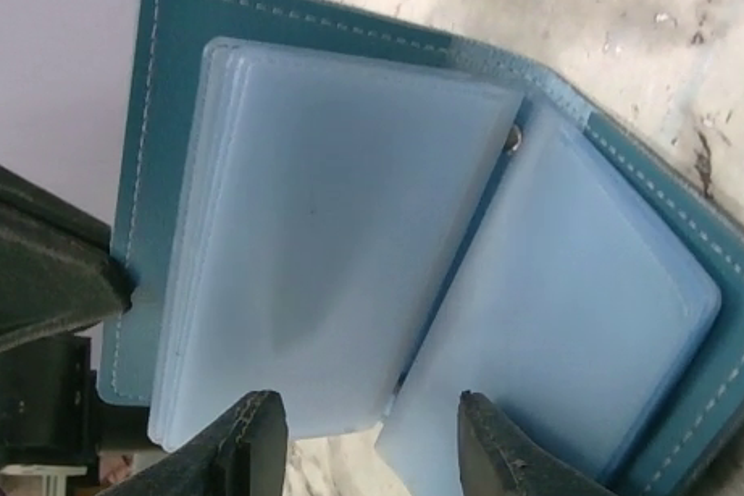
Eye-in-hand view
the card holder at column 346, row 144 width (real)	2.2 in
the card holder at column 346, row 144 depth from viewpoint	4.9 in
